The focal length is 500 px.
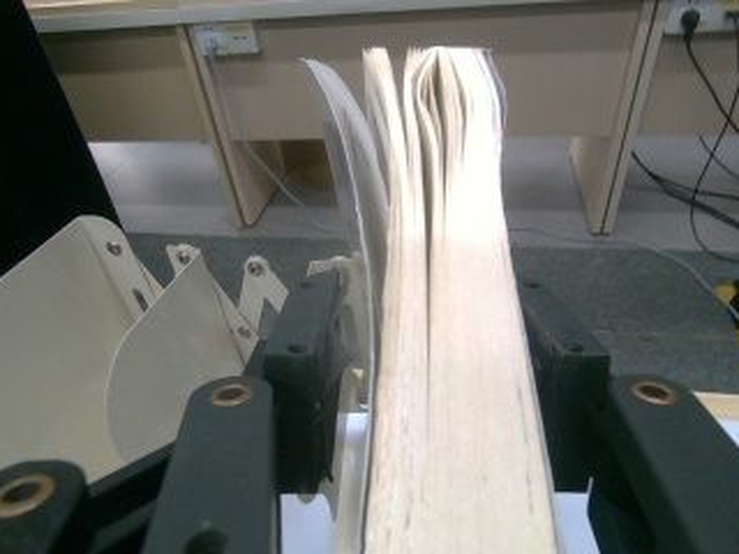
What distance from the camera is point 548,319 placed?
81mm

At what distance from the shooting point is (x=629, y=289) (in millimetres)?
1387

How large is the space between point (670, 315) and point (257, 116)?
1283 mm

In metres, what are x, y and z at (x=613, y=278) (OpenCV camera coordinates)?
(0.693, 0.003, 1.425)

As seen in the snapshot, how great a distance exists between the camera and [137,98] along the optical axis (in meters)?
1.52

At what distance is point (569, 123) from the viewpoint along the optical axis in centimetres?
138.3

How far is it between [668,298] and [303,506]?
52.55 inches

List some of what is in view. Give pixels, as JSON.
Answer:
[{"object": "book", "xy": [446, 287]}]

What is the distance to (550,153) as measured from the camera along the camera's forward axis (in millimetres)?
2016

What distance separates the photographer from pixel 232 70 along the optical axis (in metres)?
1.43

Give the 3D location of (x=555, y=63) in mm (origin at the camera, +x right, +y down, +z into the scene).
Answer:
(477, -548, 1283)

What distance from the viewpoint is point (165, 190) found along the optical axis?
80.33 inches

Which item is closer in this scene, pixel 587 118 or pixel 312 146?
pixel 587 118

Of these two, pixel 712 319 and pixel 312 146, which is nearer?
pixel 712 319

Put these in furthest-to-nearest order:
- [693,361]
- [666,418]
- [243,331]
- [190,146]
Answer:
[190,146], [693,361], [243,331], [666,418]

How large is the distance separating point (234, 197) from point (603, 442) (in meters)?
1.74

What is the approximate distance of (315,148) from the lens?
1851 millimetres

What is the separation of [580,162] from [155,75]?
4.668ft
